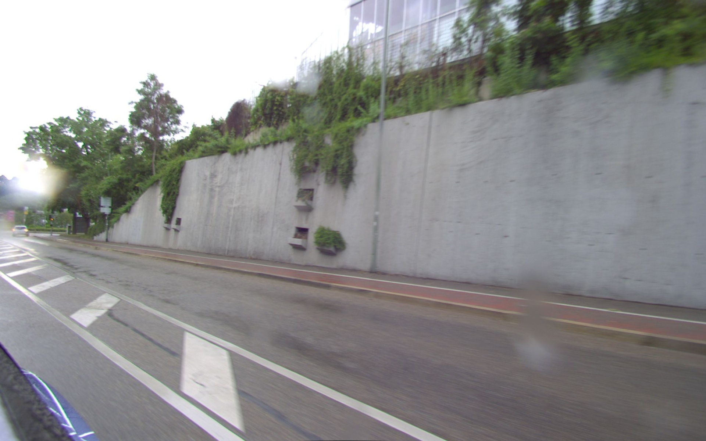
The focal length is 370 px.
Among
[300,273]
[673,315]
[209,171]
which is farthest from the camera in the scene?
[209,171]

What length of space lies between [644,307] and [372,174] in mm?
7255

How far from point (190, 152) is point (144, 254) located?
10578 millimetres

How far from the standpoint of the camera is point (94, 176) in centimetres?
3831

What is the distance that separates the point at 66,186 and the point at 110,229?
462 inches

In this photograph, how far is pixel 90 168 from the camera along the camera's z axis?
140ft

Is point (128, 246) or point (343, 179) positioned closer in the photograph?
point (343, 179)

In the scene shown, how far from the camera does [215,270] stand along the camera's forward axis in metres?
16.7

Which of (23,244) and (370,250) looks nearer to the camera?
(370,250)

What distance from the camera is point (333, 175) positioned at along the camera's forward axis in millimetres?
12230

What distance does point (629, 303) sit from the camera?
21.8ft

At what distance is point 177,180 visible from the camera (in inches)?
907

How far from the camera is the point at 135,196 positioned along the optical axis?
3194 centimetres

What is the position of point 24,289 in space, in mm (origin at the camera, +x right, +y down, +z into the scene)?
(-9268, 1951, 10539)

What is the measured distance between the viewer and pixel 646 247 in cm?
659

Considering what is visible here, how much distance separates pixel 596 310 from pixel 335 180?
8.15 meters

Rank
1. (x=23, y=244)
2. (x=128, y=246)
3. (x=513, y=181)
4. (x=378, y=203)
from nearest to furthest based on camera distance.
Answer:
(x=513, y=181)
(x=378, y=203)
(x=128, y=246)
(x=23, y=244)

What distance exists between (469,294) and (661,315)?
348 centimetres

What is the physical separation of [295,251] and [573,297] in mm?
8907

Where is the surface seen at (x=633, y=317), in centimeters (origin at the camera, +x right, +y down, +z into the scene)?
(510, 171, 656)

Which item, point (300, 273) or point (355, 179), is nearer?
point (355, 179)

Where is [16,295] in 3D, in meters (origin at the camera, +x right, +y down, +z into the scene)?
(-8.46, 1.89, 9.37)

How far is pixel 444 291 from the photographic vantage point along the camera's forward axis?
915 cm
